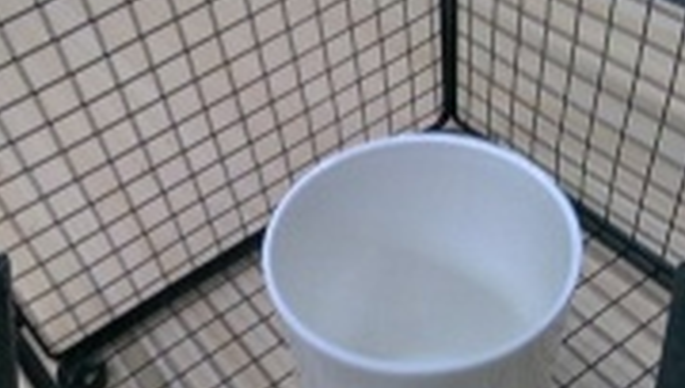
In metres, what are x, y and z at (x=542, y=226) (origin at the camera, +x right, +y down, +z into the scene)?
(0.049, 0.008, 0.212)

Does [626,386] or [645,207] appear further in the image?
[645,207]

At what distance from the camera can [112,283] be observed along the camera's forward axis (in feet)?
1.03

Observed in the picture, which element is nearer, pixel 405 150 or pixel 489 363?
pixel 489 363

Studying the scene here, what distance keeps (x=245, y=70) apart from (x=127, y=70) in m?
0.07

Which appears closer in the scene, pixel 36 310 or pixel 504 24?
pixel 36 310

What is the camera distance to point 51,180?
38.9 cm

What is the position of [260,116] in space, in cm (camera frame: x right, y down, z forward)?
(-4.1, -3.8, 40.5)

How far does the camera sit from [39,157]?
0.40 metres

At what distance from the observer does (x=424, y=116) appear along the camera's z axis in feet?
1.28

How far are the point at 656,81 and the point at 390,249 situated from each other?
20.1cm

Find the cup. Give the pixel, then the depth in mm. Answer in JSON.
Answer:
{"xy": [424, 329], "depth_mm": 259}

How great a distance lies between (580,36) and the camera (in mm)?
413

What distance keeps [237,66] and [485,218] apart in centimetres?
23.6

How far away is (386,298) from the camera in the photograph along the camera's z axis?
0.25 meters

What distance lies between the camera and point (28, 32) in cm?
48.0

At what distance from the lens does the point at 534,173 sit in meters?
0.21

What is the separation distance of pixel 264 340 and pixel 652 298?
14.2 cm
